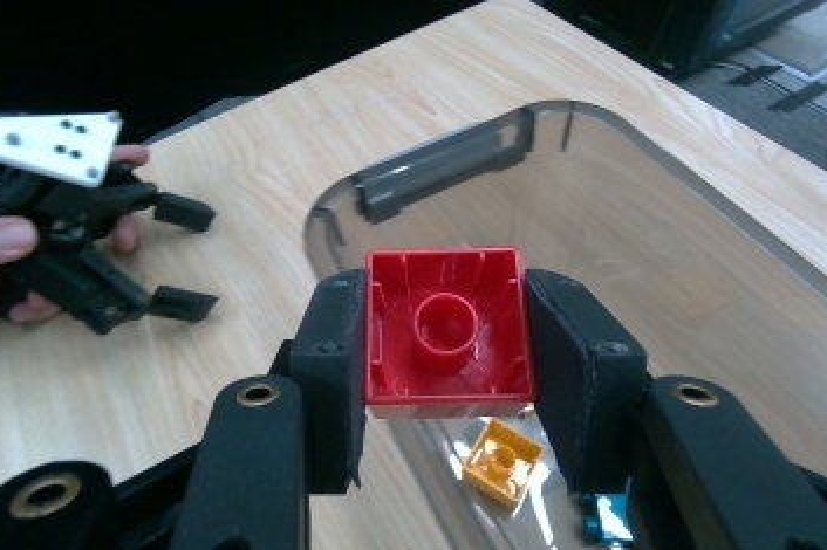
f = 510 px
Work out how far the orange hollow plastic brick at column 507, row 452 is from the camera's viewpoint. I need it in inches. 10.5 inches.
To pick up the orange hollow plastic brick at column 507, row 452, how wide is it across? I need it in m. 0.032 metres.
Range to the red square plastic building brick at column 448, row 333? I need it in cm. 10.8 centimetres.
